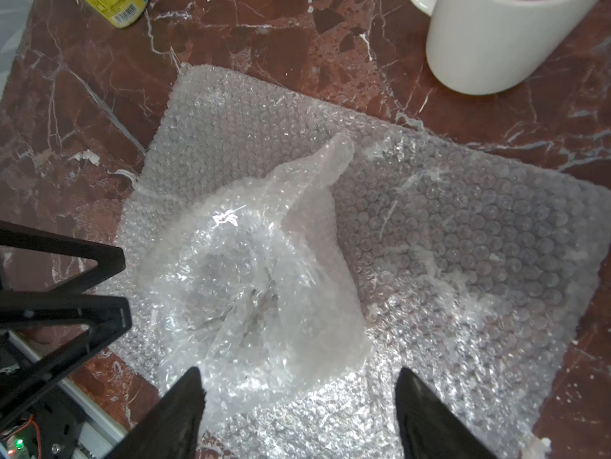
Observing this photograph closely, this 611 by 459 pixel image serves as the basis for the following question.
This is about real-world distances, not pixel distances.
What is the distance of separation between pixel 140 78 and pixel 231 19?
0.13 metres

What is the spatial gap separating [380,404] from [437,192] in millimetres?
163

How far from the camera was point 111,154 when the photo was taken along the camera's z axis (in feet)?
0.99

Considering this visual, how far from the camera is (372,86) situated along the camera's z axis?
229 millimetres

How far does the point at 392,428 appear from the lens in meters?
0.20

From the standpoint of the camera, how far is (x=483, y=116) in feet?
0.67

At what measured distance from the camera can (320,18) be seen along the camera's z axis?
0.809 ft

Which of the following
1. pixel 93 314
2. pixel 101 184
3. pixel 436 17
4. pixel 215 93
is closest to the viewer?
pixel 93 314

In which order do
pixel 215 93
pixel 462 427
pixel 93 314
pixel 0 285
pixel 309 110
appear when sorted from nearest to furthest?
1. pixel 462 427
2. pixel 93 314
3. pixel 0 285
4. pixel 309 110
5. pixel 215 93

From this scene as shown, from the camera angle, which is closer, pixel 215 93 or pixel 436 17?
pixel 436 17

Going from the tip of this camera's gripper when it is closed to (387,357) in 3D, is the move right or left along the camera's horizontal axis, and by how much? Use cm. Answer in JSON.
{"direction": "right", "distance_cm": 6.8}

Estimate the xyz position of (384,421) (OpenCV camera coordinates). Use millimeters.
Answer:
(62, 140, 204)

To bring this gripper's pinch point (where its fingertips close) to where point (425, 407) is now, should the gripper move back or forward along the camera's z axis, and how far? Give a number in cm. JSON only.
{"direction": "back", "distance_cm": 2.1}

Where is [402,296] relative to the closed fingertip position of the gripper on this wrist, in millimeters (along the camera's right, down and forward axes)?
(80, -2, 113)

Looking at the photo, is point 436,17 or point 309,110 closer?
point 436,17

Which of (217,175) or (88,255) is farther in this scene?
(217,175)

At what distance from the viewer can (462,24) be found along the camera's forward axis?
0.16 m

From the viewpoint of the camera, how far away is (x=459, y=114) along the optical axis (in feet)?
0.69

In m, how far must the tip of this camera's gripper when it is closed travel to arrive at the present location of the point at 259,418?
0.17

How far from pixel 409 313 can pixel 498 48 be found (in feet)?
0.57

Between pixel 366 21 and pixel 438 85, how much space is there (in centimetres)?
8.7

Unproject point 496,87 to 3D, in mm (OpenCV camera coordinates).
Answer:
(138, -96, 192)

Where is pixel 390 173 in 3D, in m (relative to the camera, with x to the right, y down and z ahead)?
(0.071, -0.043, 0.218)

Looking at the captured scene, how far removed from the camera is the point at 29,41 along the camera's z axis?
14.19 inches

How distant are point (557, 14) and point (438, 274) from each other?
0.15 meters

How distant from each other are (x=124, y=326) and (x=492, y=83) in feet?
0.87

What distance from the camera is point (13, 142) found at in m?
0.35
